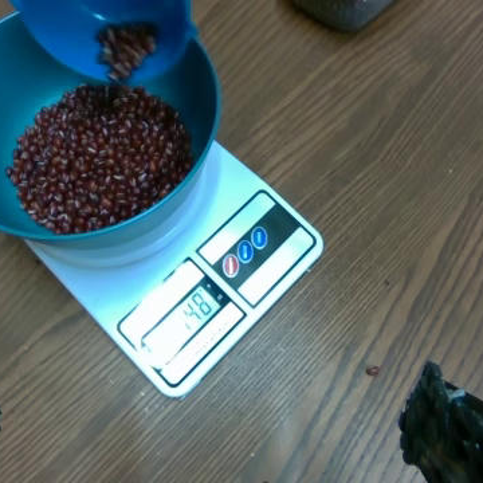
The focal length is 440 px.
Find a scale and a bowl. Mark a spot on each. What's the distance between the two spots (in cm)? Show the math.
Scale: pixel (175, 289), depth: about 29.3 cm
Bowl: pixel (6, 79), depth: about 29.2 cm
Difference across the image: about 18.1 cm
Depth difference = 29.3 - 29.2 = 0.1 cm
Straight-line distance = sqrt(difference across the image^2 + depth difference^2) = sqrt(18.1^2 + 0.1^2) = 18.1 cm
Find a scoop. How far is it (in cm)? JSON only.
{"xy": [65, 22], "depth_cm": 27.5}
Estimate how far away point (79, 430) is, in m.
0.281
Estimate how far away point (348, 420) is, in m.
0.279
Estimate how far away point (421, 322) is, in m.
0.300
